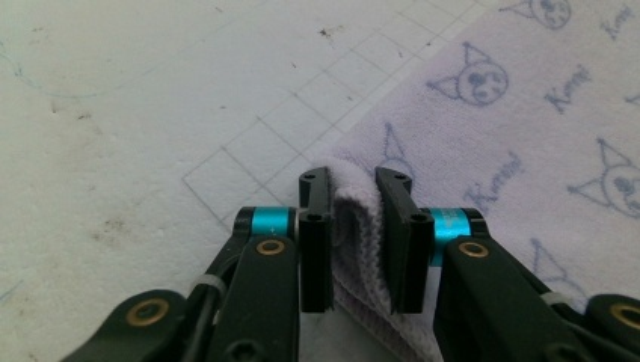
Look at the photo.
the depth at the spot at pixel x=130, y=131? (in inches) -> I'd estimate 5.2 in.
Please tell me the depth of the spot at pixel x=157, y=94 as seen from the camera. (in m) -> I'd estimate 0.142 m.
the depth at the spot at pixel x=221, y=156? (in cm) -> I'd estimate 12.8 cm.
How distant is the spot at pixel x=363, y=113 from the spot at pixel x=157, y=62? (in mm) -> About 98 mm apart.
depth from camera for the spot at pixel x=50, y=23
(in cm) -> Around 16.2 cm.
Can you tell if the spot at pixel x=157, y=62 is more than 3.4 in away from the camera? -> yes
